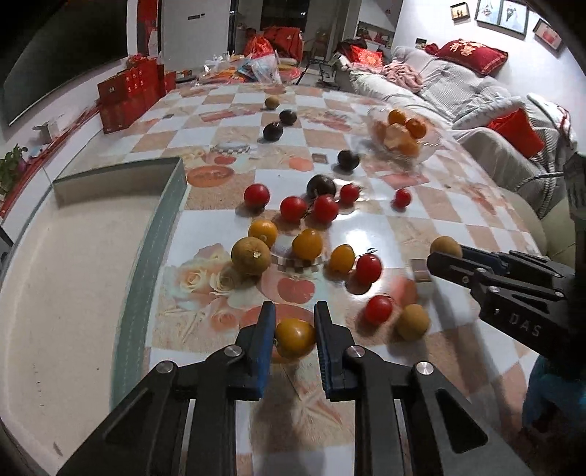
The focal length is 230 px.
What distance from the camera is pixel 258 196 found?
7.24 inches

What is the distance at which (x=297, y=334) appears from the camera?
0.10m

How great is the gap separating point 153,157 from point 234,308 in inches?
9.22

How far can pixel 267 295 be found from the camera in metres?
0.15

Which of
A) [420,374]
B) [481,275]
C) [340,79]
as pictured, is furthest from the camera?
[340,79]

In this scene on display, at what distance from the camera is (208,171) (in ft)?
0.73

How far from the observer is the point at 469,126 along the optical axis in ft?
2.28

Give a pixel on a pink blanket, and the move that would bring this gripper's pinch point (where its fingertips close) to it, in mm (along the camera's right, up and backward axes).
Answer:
(403,74), offset (941, 1572, -1229)

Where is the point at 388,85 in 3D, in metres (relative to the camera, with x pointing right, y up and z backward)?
(0.696, 1.233, -1.253)

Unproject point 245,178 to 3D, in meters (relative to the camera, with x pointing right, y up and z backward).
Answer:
(-0.051, 0.073, -0.219)

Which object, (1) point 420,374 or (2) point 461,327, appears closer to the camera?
(1) point 420,374

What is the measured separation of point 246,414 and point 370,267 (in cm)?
12.6

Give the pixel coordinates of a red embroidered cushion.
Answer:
[470, 55]

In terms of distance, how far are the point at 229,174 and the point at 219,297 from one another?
136mm

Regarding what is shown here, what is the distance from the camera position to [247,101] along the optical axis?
1.220 ft

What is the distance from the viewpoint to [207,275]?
152mm

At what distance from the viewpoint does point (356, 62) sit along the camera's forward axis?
178.6 cm

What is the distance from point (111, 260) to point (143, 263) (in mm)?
58
